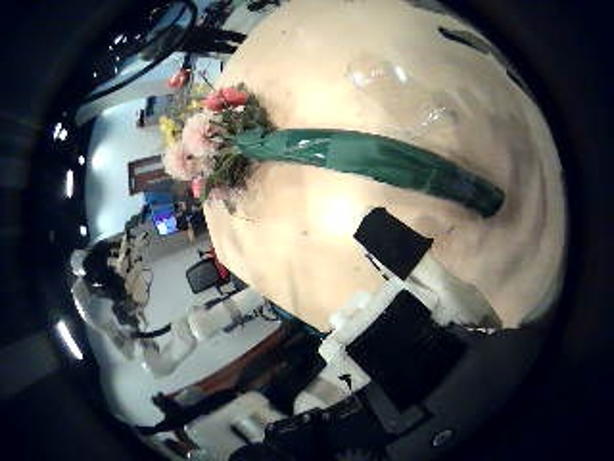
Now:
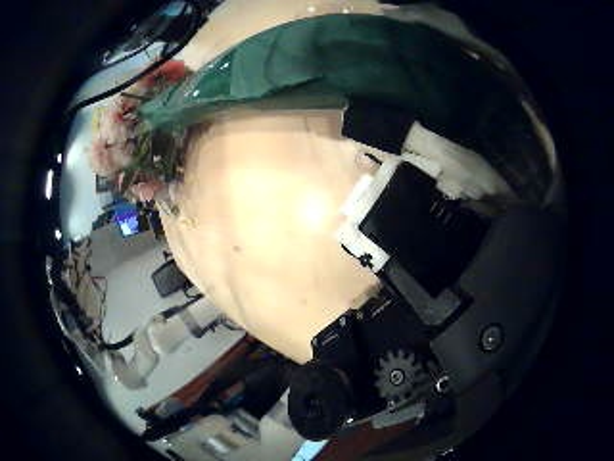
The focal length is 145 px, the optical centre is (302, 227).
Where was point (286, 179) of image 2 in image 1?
[348, 189]
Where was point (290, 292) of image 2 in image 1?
[344, 264]
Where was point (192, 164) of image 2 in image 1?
[261, 174]
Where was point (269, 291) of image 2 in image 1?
[326, 266]
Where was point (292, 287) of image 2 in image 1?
[346, 259]
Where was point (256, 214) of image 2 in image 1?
[324, 210]
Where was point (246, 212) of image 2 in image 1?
[316, 209]
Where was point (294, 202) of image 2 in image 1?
[353, 203]
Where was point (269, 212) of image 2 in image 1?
[335, 209]
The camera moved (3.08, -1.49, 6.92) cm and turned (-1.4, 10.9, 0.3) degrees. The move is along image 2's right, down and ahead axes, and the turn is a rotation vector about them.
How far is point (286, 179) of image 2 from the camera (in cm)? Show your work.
Match in image 1: (348, 189)
Lens distortion: small
Corrected for the turn = (348, 189) rotated by (1.4, -10.9, -0.3) degrees = (319, 187)
Parallax in x = 319 - 286 = 33 px
Pixels from centre = 319 - 302 = 17 px
Depth = (focal length · move right - pixels from centre · move ahead) / parallax = (145 · 3.08 - 17 · 6.92) / 33 = (446.6 - 117.64) / 33 = 328.96 / 33 = 10.0 cm
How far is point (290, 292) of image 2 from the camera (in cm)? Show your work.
Match in image 1: (344, 264)
Lens distortion: small
Corrected for the turn = (344, 264) rotated by (1.4, -10.9, -0.3) degrees = (315, 259)
Parallax in y = 259 - 292 = -33 px
Pixels from centre = 259 - 227 = 32 px
Depth = (focal length · move down - pixels from centre · move ahead) / parallax = (145 · (-1.49) - 32 · 6.92) / (-33) = (-216.05 - 221.44) / (-33) = -437.49 / (-33) = 13.3 cm
